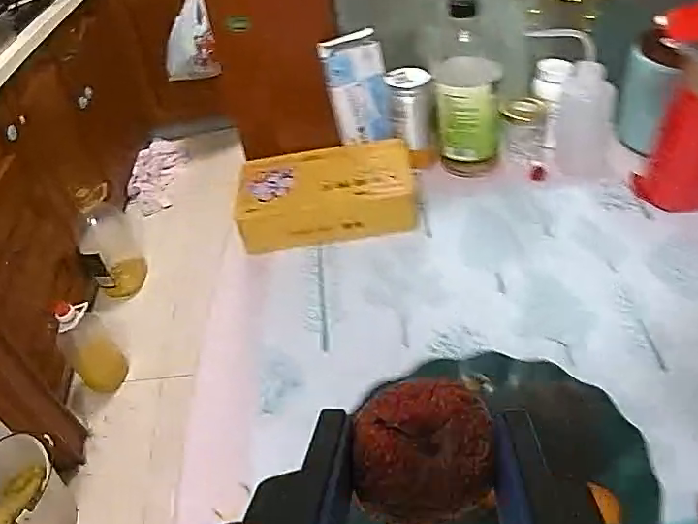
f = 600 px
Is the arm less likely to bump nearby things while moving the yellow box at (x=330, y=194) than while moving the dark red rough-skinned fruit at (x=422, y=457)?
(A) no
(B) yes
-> A
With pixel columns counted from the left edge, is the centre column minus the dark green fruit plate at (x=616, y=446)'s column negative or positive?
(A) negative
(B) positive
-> A
